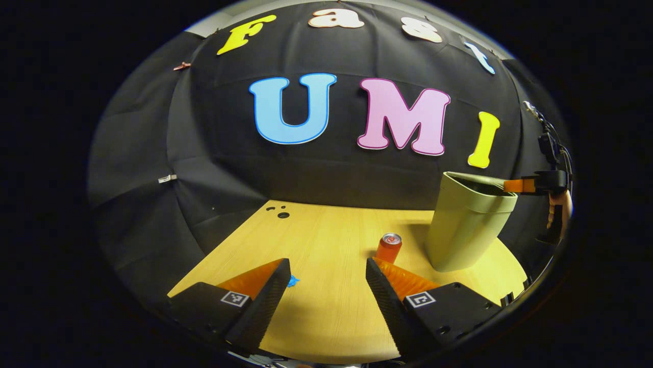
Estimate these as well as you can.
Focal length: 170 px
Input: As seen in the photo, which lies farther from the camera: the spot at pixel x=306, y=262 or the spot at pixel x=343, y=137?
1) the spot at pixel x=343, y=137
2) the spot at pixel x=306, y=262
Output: 1) the spot at pixel x=343, y=137
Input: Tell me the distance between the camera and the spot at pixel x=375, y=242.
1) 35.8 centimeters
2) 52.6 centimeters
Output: 2) 52.6 centimeters
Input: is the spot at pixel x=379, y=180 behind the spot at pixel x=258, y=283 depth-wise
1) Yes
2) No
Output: 1) Yes
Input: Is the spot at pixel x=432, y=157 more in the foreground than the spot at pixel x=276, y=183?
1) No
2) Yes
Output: 2) Yes
